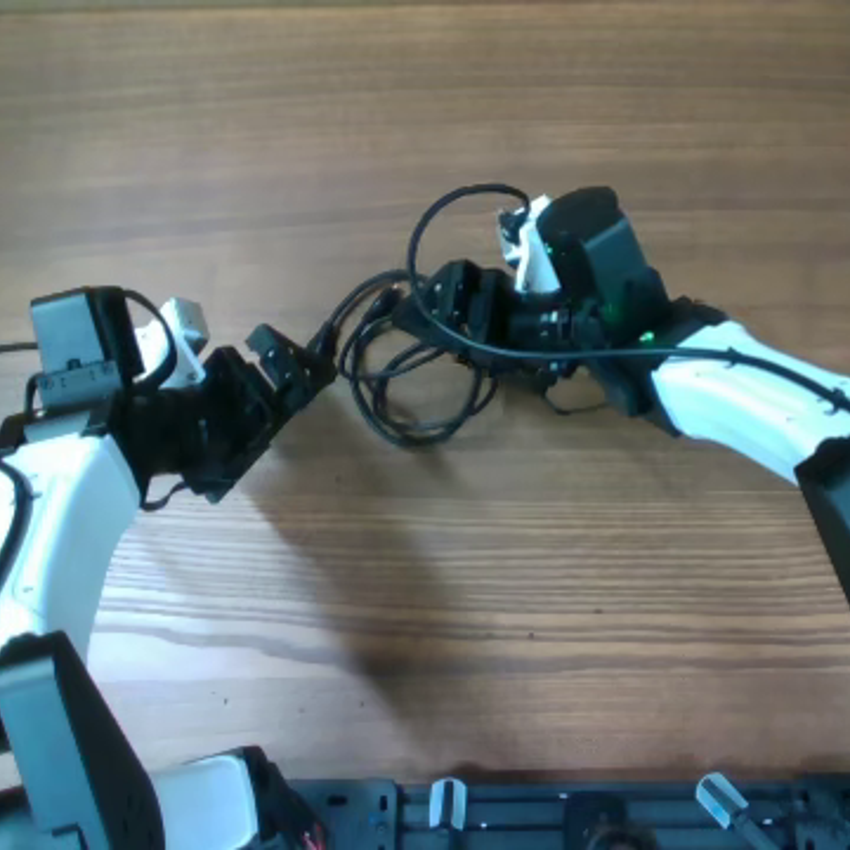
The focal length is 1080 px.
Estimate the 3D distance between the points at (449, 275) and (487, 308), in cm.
3.8
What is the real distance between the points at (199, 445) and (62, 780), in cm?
33.8
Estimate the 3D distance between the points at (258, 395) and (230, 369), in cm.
3.0
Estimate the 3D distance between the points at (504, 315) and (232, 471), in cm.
24.9
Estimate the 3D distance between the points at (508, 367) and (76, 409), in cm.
30.7
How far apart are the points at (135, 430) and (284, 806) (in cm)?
27.8
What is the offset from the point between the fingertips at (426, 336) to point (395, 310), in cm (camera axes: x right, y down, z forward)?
-1.9, -1.7, -4.0
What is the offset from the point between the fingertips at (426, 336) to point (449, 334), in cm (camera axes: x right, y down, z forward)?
2.7, 0.6, -9.1
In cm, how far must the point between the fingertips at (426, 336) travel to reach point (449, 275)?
9.7
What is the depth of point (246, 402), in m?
0.76
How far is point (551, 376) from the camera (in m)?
0.85
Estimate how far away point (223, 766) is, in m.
0.66
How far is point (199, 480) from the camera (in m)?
0.80
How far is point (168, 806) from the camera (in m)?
0.56
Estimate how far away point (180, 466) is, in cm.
73.9
